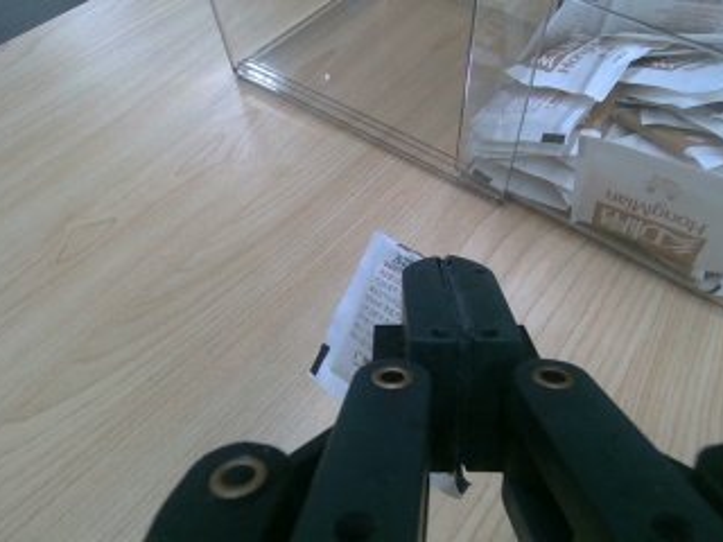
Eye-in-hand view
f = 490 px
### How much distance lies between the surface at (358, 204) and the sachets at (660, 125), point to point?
Going straight from the surface at (358, 204) to the sachets at (660, 125) covers 13.6 centimetres.

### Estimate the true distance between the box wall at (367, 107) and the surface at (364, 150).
The box wall at (367, 107) and the surface at (364, 150) sit about 3.4 centimetres from each other.

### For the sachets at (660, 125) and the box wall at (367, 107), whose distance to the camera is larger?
Comparing the sachets at (660, 125) with the box wall at (367, 107), the object at greater depth is the box wall.

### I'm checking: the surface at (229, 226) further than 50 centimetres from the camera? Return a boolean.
false

